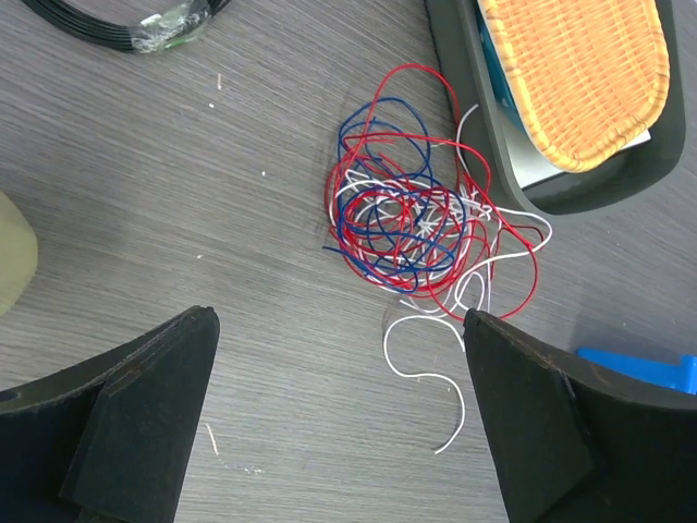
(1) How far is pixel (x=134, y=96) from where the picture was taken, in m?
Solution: 0.265 meters.
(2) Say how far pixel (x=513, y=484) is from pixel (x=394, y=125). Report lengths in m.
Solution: 0.291 meters.
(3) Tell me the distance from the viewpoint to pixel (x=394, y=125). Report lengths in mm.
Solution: 345 millimeters.
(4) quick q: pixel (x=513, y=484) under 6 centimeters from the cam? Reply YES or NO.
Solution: NO.
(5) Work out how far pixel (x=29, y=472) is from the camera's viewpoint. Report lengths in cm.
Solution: 6.1 centimeters.
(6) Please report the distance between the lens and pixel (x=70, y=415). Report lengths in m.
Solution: 0.070 meters.
